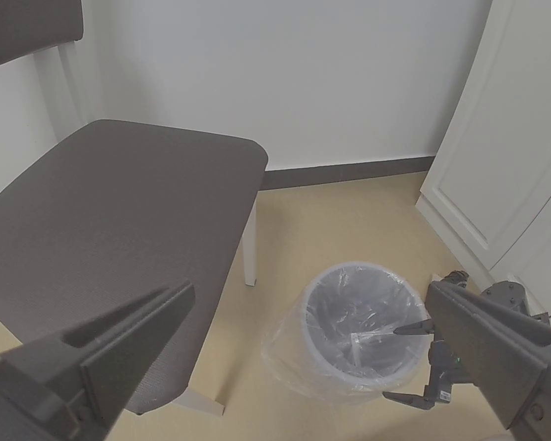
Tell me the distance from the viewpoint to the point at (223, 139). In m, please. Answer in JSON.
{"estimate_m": 0.410}

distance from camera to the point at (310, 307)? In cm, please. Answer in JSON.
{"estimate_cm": 45.7}

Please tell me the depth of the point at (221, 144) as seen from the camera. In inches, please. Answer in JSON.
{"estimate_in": 15.6}

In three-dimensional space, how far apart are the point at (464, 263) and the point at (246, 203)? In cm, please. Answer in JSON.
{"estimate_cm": 81.4}

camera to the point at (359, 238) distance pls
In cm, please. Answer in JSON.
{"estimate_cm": 85.1}

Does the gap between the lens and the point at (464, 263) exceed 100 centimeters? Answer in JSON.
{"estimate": false}

